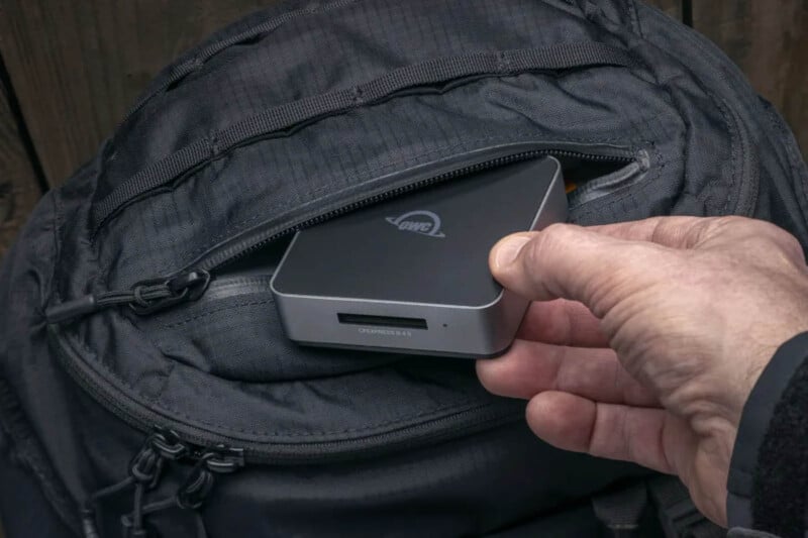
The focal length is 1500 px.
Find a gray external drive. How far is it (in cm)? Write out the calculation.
Pixel: (418, 266)
Edges: (283, 321), (566, 206)
Size in the image = √((566 - 283)² + (321 - 206)²) = 305 px
True size ≈ 11.5 cm
Depth = focal length × true size / size in the image = 1500 × 11.5 / 305 = 56.6 cm
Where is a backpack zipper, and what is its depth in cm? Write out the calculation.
Pixel: (260, 237)
Edges: (49, 322), (627, 152)
Size in the image = √((627 - 49)² + (322 - 152)²) = 602 px
True size ≈ 23.3 cm
Depth = focal length × true size / size in the image = 1500 × 23.3 / 602 = 58.1 cm
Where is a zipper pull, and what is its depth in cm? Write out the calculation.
Pixel: (135, 298)
Edges: (44, 314), (208, 282)
Size in the image = √((208 - 44)² + (314 - 282)²) = 167 px
True size ≈ 6.5 cm
Depth = focal length × true size / size in the image = 1500 × 6.5 / 167 = 58.4 cm
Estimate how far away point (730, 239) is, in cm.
52.4
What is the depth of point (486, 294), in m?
0.544
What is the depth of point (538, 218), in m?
0.568
